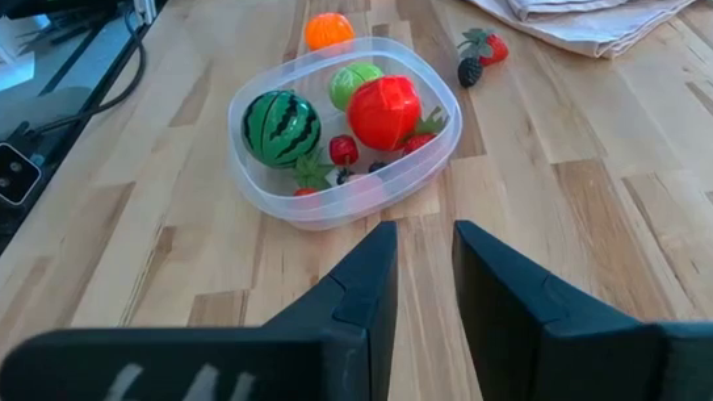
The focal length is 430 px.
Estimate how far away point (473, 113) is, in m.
0.367
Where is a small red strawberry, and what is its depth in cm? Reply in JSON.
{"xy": [489, 47], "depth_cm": 39.3}
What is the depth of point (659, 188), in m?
0.288
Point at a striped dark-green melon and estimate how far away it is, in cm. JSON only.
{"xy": [281, 124], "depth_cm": 30.4}
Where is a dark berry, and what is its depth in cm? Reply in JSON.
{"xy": [470, 67], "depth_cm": 38.4}
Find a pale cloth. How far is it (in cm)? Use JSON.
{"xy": [590, 7], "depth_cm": 44.0}
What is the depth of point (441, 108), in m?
0.317
